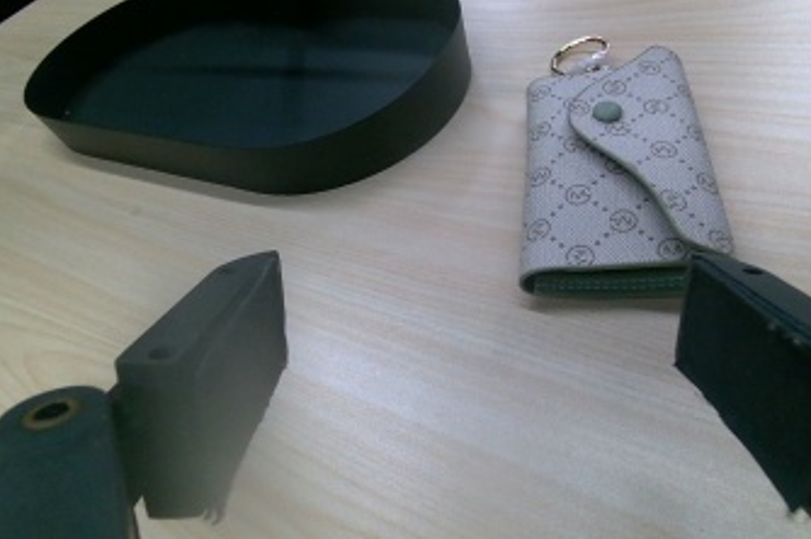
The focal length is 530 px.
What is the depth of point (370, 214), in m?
0.227
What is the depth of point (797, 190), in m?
0.185
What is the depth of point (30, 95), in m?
0.322
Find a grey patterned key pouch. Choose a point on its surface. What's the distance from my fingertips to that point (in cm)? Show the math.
Where the fingertips would meet: at (475, 278), depth ≈ 11.2 cm
Grey patterned key pouch: at (622, 197), depth ≈ 17.3 cm
Forward = object depth − fingertip depth = 17.3 − 11.2 = 6.1 cm
Right of the fingertips ≈ 5.3 cm
Down from the fingertips ≈ -2.3 cm
Distance = √(forward² + right² + down²) = √(6.1² + 5.3² + (-2.3)²) = 8.4 cm
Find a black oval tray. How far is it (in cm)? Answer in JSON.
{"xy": [265, 83], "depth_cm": 31.3}
